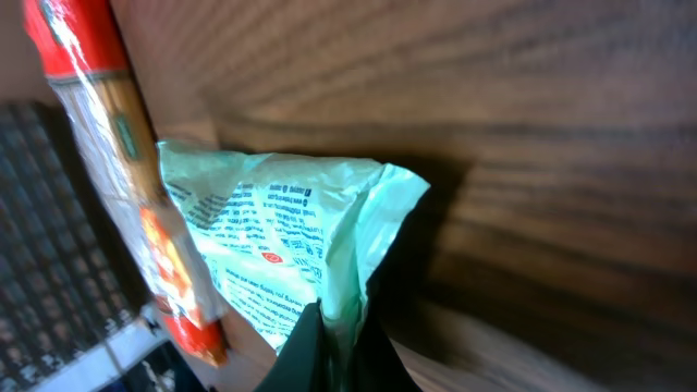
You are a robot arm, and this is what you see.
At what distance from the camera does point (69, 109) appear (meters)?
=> Roughly 0.23 m.
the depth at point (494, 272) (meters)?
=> Roughly 0.08 m.
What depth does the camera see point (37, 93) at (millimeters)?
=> Roughly 498 mm.
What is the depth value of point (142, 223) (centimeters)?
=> Roughly 23 cm.
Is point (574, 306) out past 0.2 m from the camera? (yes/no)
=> No.
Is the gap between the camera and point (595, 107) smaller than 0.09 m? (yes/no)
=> Yes.
